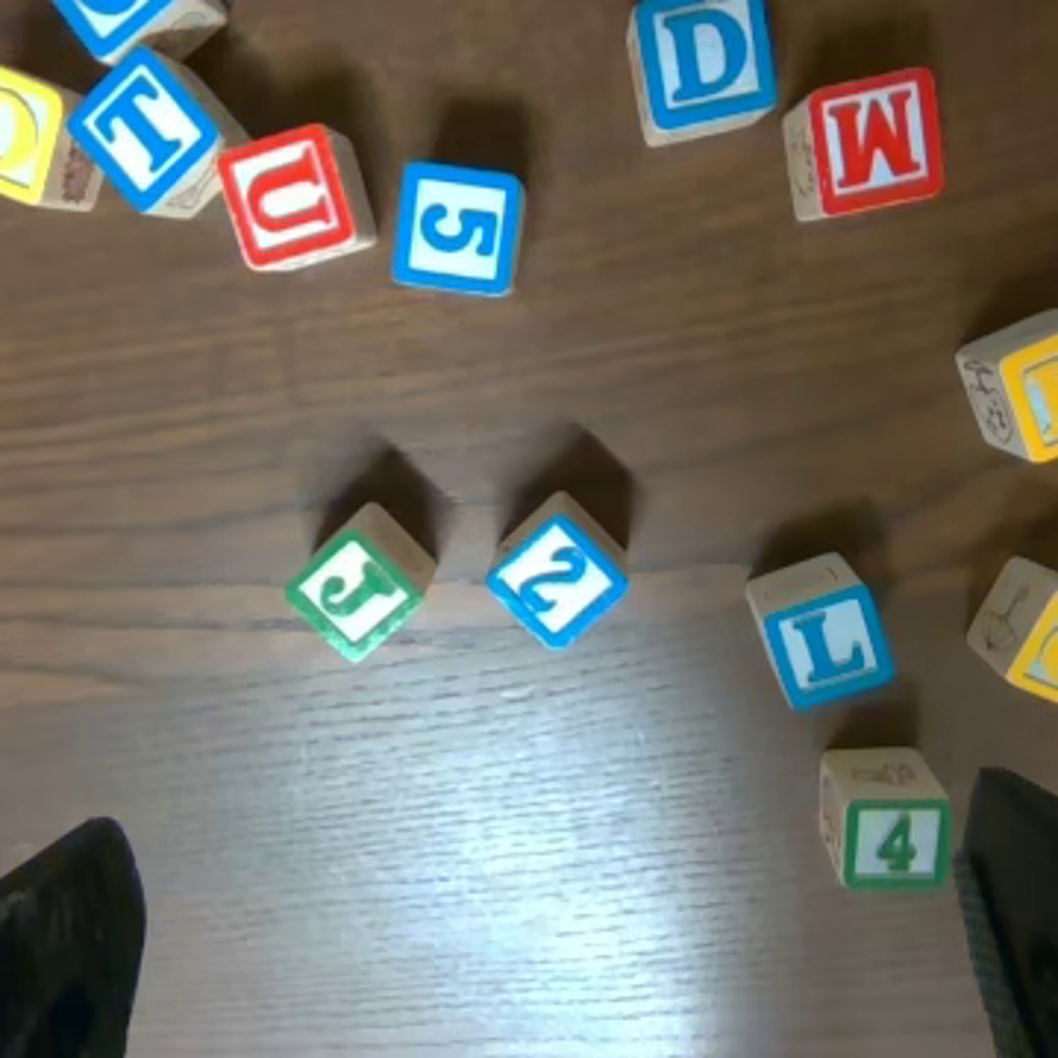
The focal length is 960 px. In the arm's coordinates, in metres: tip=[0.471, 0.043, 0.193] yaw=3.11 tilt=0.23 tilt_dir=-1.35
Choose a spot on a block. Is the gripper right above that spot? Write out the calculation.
Block: pixel (1047, 377)
Where the gripper would land: (559, 525)
Offset right in the picture ≈ 0.124 m
Offset up in the picture ≈ 0.041 m
Picture right, in the arm's axes = (cos(yaw), sin(yaw)) = (cos(3.11), sin(3.11)) = (-1.000, 0.032)
Picture up, in the arm's axes = (-sin(yaw), cos(yaw)) = (-0.032, -1.000)
Move = offset right × picture right + offset up × picture up = 0.124 × (-1.000, 0.032) + 0.041 × (-0.032, -1.000) = (-0.125, -0.037) m
Target = tip + move = (0.471, 0.043) + (-0.125, -0.037) = (0.346, 0.006) m
Length of the move = √((-0.125)² + (-0.037)²) = 0.130 m
Lined up (within 0.02 m)? 0.130 ≥ 0.02, so no
